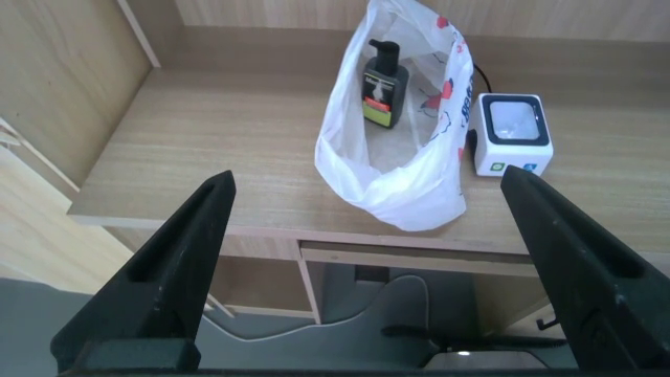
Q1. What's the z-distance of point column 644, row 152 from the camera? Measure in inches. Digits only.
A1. 20.2

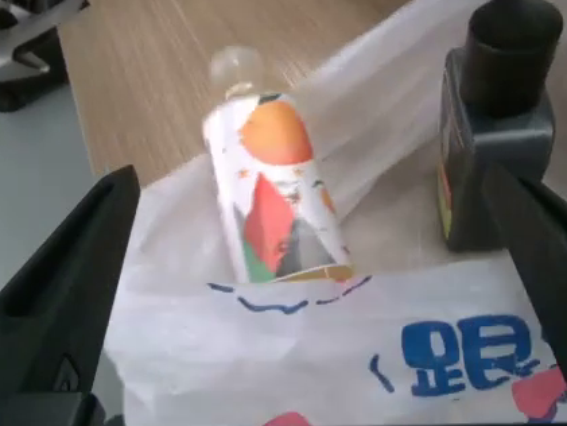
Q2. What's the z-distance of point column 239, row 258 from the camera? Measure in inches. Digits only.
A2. 8.8

